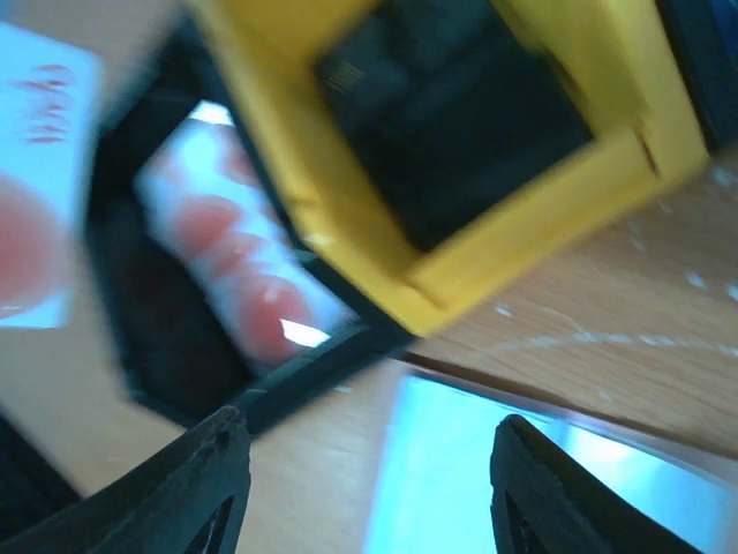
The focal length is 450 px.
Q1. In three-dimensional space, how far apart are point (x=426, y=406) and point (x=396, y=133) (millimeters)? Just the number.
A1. 130

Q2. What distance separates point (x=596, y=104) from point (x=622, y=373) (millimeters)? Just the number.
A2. 107

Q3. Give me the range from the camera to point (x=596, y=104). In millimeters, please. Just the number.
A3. 177

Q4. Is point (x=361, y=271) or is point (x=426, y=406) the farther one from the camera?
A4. point (x=426, y=406)

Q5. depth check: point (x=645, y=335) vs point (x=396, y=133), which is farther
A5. point (x=396, y=133)

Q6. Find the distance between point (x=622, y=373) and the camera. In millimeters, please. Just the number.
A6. 180

